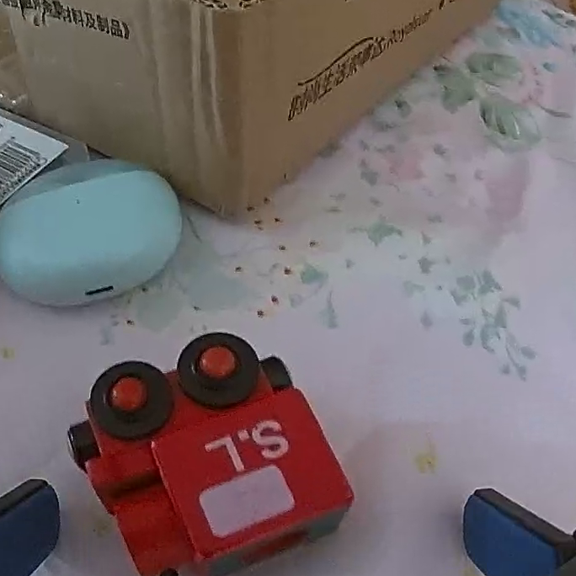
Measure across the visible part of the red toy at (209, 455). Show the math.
Real size ≈ 5.0 cm
Opposite edges: (106, 507), (309, 406)
Size in pixels = √((309 − 106)² + (507 − 406)²) = 227 px
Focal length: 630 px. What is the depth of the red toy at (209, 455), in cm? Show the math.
Depth = focal length × real size ÷ size in pixels = 630 × 5.0 ÷ 227 = 13.9 cm
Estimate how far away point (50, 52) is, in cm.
18.2
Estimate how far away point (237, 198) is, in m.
0.186
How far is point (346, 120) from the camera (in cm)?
21.5
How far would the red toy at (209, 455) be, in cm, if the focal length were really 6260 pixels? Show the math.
Depth = focal length × real size ÷ size in pixels = 6260 × 5.0 ÷ 227 = 137.9 cm
